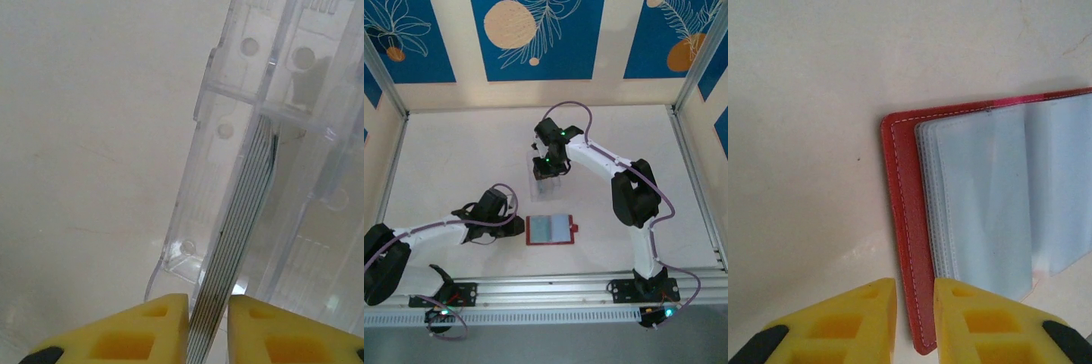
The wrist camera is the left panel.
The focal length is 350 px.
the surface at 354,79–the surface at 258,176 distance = 8 centimetres.
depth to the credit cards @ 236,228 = 9 centimetres.
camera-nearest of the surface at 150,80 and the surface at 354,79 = The surface at 354,79.
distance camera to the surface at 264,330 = 7 centimetres.
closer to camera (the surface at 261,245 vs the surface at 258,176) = The surface at 258,176.
